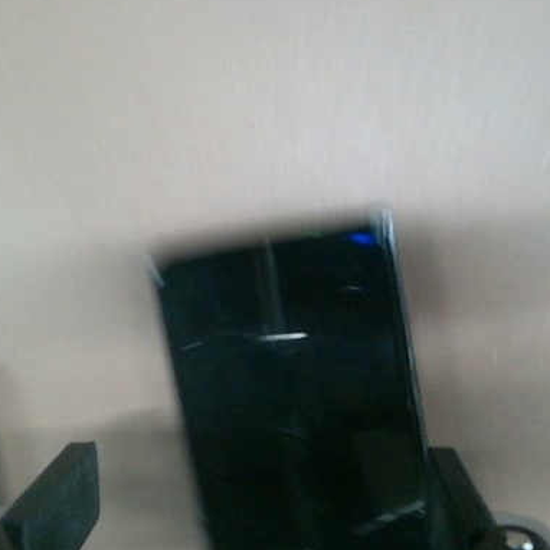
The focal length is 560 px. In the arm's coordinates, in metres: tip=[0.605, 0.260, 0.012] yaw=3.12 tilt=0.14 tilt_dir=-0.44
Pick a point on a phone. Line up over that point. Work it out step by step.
Phone: at (287, 326)
Going straight down, the gripper lands at: (268, 458)
Offset right in the image ≈ 0.006 m
Offset up in the image ≈ 0.039 m
Image right, in the arm's axes = (cos(yaw), sin(yaw)) = (cos(3.12), sin(3.12)) = (-1.000, 0.022)
Image up, in the arm's axes = (-sin(yaw), cos(yaw)) = (-0.022, -1.000)
Move = offset right · image right + offset up · image up = 0.006 · (-1.000, 0.022) + 0.039 · (-0.022, -1.000) = (-0.007, -0.039) m
Goal = tip + move = (0.605, 0.260) + (-0.007, -0.039) = (0.598, 0.221) m
Distance to move = √((-0.007)² + (-0.039)²) = 0.040 m
Lined up before the move (within 0.02 m)? 0.040 ≥ 0.02, so no
